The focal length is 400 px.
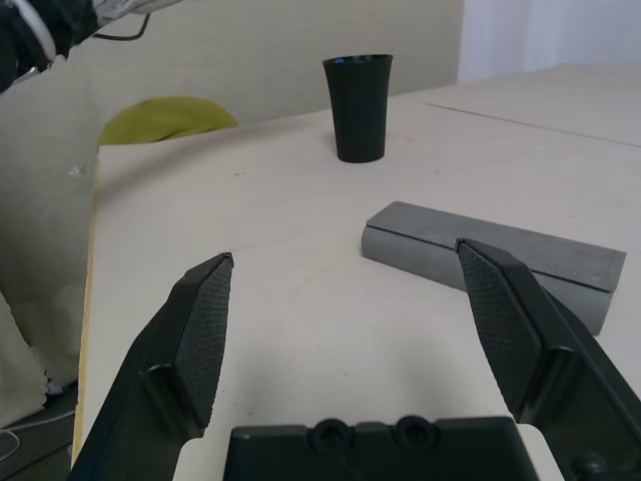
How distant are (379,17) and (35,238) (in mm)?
1020

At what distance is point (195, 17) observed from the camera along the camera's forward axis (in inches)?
33.81

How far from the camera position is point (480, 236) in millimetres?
246

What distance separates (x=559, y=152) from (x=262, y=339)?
40.9cm

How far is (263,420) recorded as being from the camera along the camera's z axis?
0.621 ft

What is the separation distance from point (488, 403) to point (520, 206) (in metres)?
0.22

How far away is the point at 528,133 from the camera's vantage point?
0.51 meters

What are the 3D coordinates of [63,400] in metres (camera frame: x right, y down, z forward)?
(-0.688, 0.440, 1.061)

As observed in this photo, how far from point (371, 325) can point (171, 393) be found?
17.2 cm

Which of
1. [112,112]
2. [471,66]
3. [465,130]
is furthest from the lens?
[471,66]

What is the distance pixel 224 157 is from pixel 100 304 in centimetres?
30.2

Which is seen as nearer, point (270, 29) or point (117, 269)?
point (117, 269)

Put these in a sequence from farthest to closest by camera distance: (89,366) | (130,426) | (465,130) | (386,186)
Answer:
(465,130)
(386,186)
(89,366)
(130,426)

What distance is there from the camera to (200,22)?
0.87m

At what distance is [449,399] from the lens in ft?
0.62

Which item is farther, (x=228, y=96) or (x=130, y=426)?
(x=228, y=96)

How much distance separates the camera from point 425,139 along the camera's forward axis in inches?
20.84

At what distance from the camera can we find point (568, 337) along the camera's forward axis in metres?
0.08

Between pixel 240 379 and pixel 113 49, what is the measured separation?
874 mm

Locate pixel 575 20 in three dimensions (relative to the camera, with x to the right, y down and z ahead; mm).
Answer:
(599, -504, 898)

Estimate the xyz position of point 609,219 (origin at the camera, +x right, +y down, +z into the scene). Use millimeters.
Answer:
(239, -16, 317)

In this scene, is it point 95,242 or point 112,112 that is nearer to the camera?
point 95,242

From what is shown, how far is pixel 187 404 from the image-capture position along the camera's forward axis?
8.6cm
